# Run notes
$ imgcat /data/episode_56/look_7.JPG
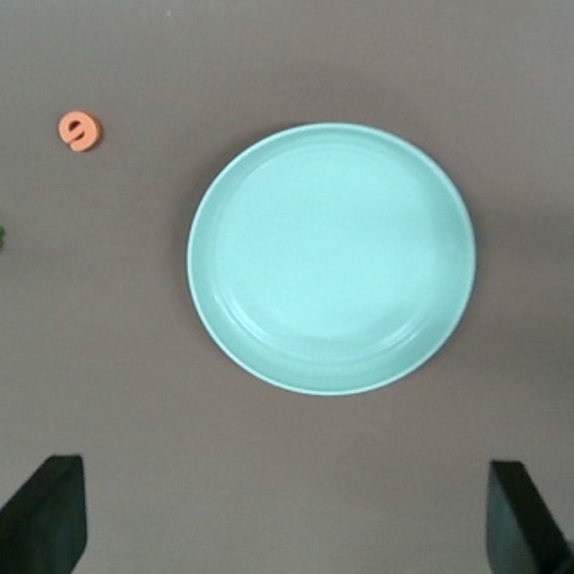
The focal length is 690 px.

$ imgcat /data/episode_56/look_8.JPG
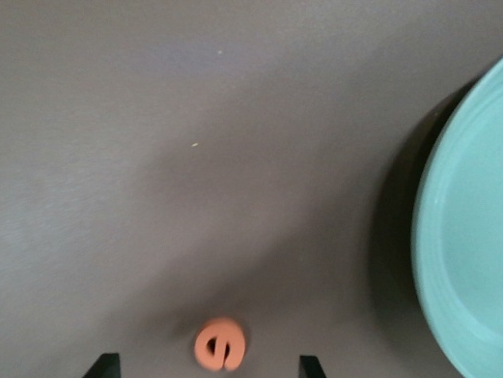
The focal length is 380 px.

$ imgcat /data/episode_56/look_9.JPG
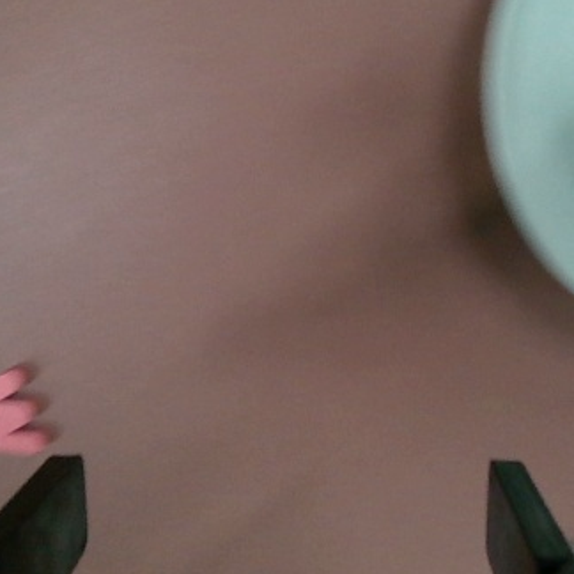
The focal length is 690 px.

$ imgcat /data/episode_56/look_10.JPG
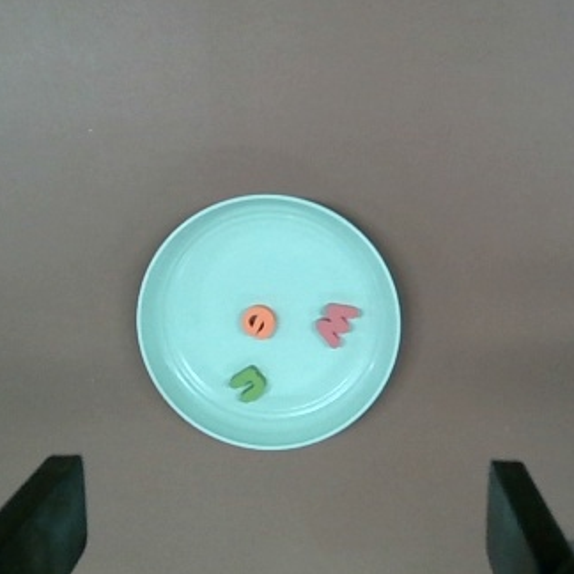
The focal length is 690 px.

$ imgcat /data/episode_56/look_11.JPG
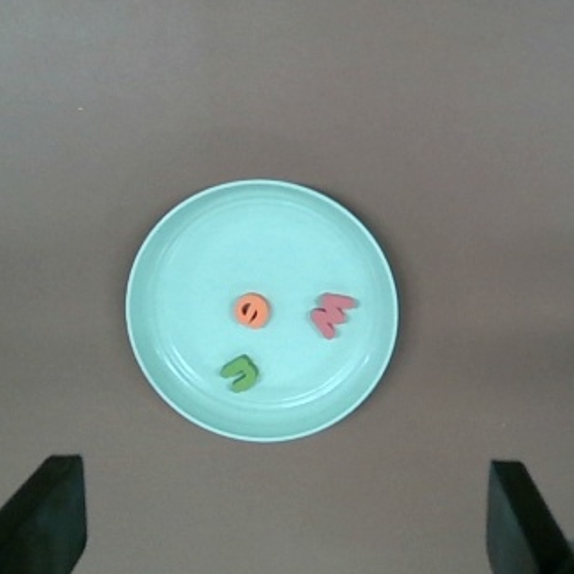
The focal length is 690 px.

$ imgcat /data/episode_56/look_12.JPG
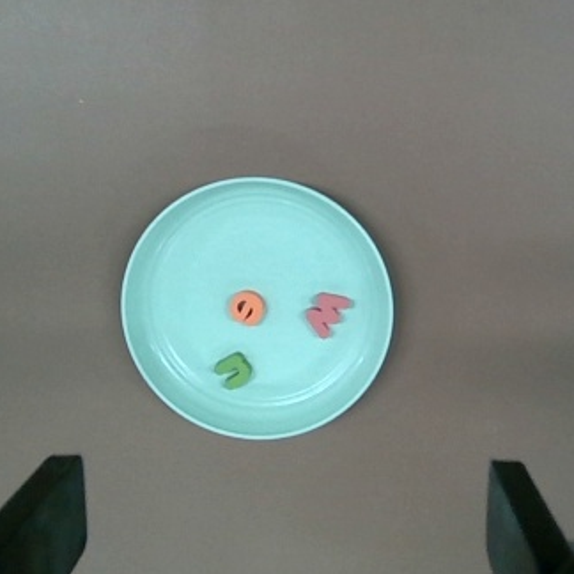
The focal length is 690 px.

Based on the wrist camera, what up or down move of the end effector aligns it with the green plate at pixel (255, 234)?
Up by 14 mm
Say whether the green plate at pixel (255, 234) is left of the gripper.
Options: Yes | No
Yes
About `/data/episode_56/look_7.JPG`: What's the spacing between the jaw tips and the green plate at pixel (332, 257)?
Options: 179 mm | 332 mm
332 mm
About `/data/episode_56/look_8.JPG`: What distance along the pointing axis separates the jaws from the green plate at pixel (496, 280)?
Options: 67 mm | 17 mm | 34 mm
34 mm
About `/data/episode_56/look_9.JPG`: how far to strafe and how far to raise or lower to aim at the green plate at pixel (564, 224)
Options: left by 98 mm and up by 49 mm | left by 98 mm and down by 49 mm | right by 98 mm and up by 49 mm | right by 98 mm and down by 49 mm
right by 98 mm and up by 49 mm
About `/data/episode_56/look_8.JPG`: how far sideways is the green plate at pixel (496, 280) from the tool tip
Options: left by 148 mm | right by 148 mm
right by 148 mm
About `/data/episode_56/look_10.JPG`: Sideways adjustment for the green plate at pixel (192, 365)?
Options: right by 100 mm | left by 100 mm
left by 100 mm
